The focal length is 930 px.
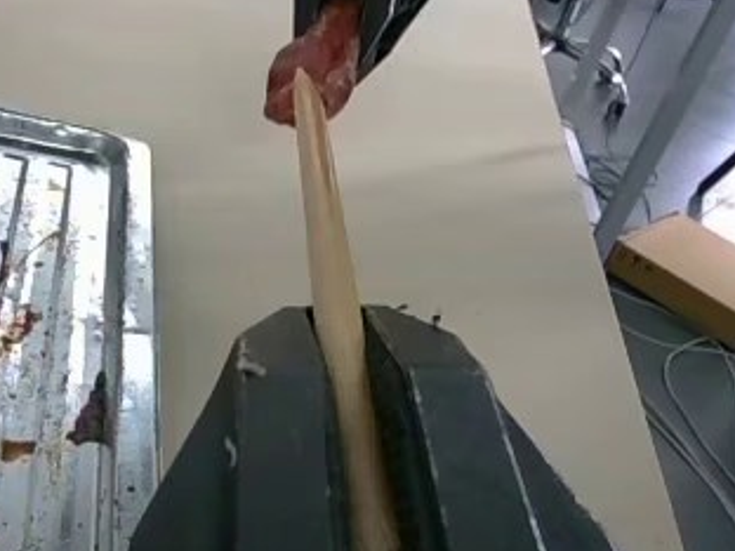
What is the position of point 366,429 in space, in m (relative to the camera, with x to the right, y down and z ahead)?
(0.000, 0.013, 0.078)

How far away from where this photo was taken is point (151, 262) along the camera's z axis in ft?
0.740

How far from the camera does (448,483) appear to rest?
6.7 centimetres

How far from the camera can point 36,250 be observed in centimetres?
22.2

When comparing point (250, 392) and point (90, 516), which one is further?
point (90, 516)

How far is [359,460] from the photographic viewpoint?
0.246ft

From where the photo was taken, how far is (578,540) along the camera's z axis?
2.61 inches

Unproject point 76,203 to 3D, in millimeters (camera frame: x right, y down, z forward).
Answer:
(-79, -19, 242)

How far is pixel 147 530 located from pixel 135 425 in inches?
4.68

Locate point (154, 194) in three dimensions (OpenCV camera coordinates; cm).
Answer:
(-6.2, -2.3, 26.3)

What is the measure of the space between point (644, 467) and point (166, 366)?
12.1 cm

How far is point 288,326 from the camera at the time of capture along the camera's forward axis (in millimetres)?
88

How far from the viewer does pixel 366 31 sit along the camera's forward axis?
0.732ft

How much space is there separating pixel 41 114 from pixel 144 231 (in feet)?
0.208

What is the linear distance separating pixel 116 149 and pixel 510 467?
0.725 ft

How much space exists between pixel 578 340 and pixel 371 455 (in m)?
0.207

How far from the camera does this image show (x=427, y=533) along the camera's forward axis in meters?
0.065

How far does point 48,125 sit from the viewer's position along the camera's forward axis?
0.265 m
